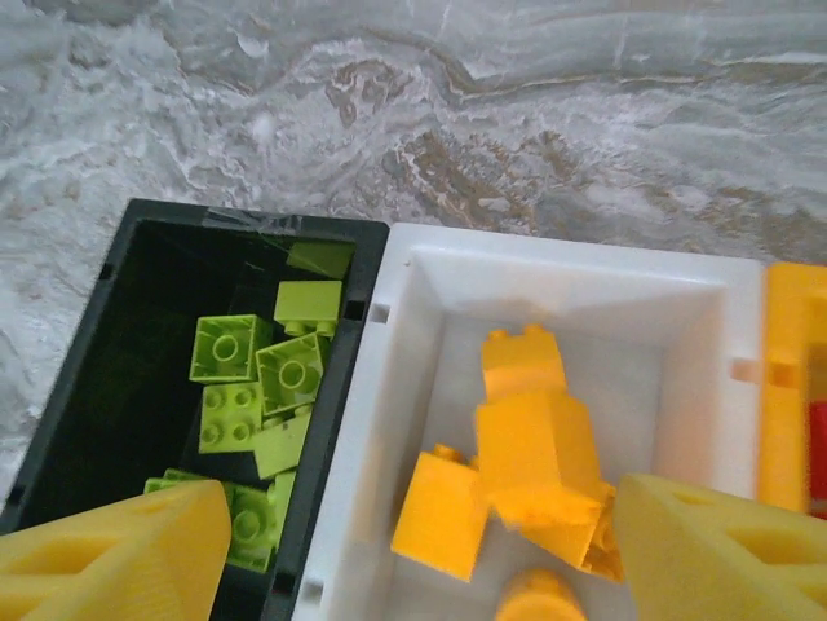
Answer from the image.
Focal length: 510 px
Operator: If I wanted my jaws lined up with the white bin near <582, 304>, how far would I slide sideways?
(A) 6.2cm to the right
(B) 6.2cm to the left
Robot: A
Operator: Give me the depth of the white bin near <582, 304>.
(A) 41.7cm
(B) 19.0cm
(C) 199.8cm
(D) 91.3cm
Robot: B
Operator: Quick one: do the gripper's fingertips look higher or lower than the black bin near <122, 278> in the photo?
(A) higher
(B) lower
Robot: B
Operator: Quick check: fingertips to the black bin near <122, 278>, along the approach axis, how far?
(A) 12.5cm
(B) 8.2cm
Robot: A
